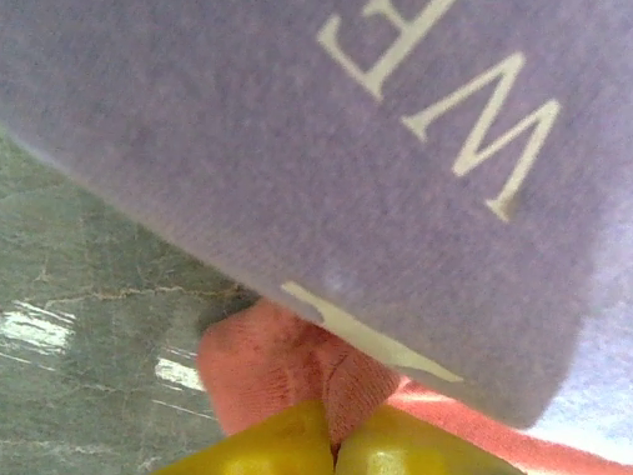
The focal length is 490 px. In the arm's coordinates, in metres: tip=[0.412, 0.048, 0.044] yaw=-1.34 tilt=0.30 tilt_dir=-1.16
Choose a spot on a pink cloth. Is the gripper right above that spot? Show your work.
Pink cloth: at (266, 361)
Going straight down, the gripper lands at: (328, 387)
Gap right in the image ≈ -0.011 m
Gap up in the image ≈ 0.004 m
Image right, in the arm's axes = (cos(yaw), sin(yaw)) = (cos(-1.34), sin(-1.34)) = (0.229, -0.973)
Image up, in the arm's axes = (-sin(yaw), cos(yaw)) = (0.973, 0.229)
Move = gap right × image right + gap up × image up = -0.011 × (0.229, -0.973) + 0.004 × (0.973, 0.229) = (0.001, 0.012) m
Target = tip + move = (0.412, 0.048) + (0.001, 0.012) = (0.413, 0.060) m
Distance to move = √(0.001² + 0.012²) = 0.012 m
Lined up (within 0.02 m)? 0.012 < 0.02, so yes
